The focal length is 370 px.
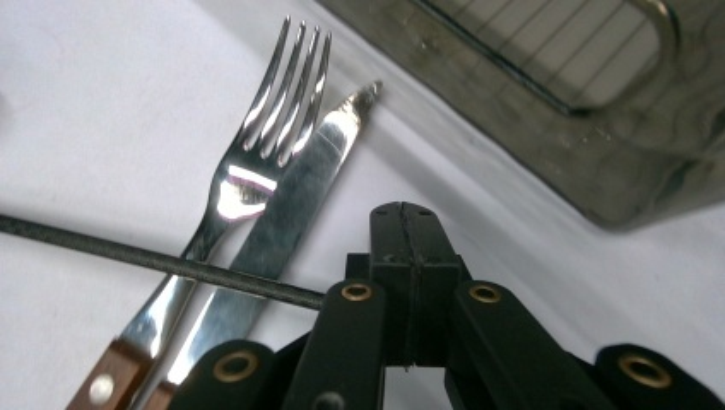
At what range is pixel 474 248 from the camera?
11.2cm

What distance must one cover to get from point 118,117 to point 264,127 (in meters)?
0.051

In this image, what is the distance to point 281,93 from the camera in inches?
5.03

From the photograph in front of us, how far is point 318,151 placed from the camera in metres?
0.117

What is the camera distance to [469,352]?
6.3 cm

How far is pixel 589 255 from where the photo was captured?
11.1cm

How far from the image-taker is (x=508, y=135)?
0.372 ft

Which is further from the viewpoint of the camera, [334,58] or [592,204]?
[334,58]

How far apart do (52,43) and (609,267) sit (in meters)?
0.205

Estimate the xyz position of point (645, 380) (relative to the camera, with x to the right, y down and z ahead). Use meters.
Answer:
(0.040, 0.025, 0.052)

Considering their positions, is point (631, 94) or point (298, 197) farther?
point (298, 197)

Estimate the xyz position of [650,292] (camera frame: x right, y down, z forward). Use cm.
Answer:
(8.4, 2.6, 10.7)

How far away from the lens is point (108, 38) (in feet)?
0.447

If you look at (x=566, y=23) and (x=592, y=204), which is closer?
(x=592, y=204)

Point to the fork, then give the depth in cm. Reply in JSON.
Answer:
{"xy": [257, 161], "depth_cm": 11.9}

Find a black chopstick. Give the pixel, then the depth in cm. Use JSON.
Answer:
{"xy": [154, 260], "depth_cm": 10.8}

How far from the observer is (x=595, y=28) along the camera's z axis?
13.4 cm

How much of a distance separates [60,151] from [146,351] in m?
0.075

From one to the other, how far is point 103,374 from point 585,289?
0.133 meters
